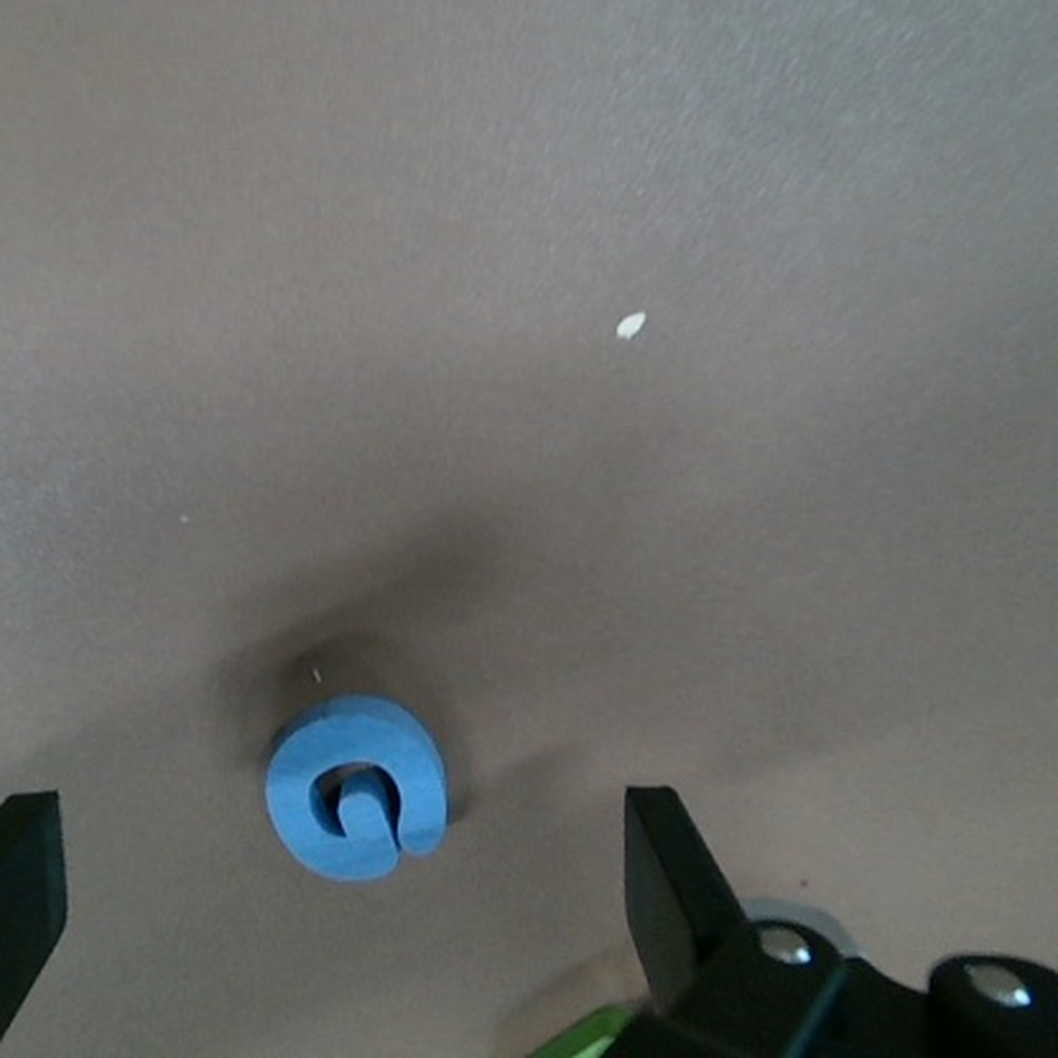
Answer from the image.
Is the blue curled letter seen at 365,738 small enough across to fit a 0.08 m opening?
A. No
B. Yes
B
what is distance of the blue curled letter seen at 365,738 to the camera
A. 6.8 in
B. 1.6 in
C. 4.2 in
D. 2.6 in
A
